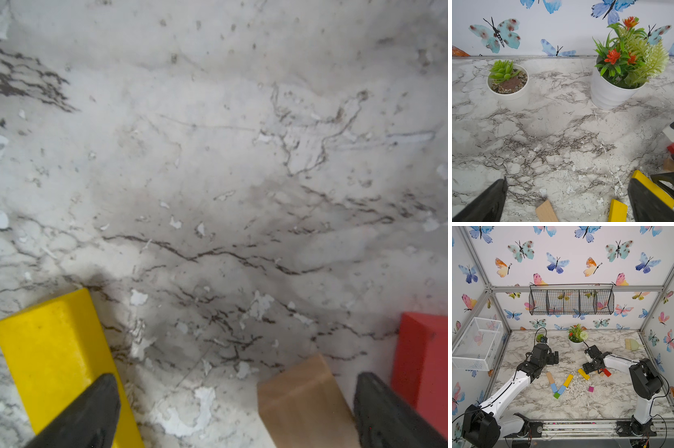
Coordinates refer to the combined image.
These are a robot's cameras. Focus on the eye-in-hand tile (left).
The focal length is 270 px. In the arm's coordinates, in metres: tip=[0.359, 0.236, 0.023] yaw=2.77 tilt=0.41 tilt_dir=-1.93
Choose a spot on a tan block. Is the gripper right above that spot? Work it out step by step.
Tan block: pixel (306, 408)
Where the gripper would land: (231, 367)
Gap right in the picture ~ 0.027 m
Gap up in the picture ~ -0.007 m
Picture right, in the arm's axes = (cos(yaw), sin(yaw)) = (cos(2.77), sin(2.77)) = (-0.932, 0.363)
Picture up, in the arm's axes = (-sin(yaw), cos(yaw)) = (-0.363, -0.932)
Move = gap right * picture right + gap up * picture up = 0.027 * (-0.932, 0.363) + (-0.007) * (-0.363, -0.932) = (-0.023, 0.016) m
New position = tip + move = (0.359, 0.236) + (-0.023, 0.016) = (0.336, 0.252) m
Distance to move = sqrt((-0.023)**2 + 0.016**2) = 0.028 m
Lined up (within 0.02 m)? 0.028 >= 0.02, so no
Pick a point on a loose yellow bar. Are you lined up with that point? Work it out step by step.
Loose yellow bar: pixel (64, 365)
Where the gripper would land: (231, 367)
Gap right in the picture ~ -0.058 m
Gap up in the picture ~ 0.008 m
Picture right, in the arm's axes = (cos(yaw), sin(yaw)) = (cos(2.77), sin(2.77)) = (-0.932, 0.363)
Picture up, in the arm's axes = (-sin(yaw), cos(yaw)) = (-0.363, -0.932)
Move = gap right * picture right + gap up * picture up = -0.058 * (-0.932, 0.363) + 0.008 * (-0.363, -0.932) = (0.051, -0.029) m
New position = tip + move = (0.359, 0.236) + (0.051, -0.029) = (0.410, 0.207) m
Distance to move = sqrt(0.051**2 + (-0.029)**2) = 0.059 m
Lined up (within 0.02 m)? 0.059 >= 0.02, so no
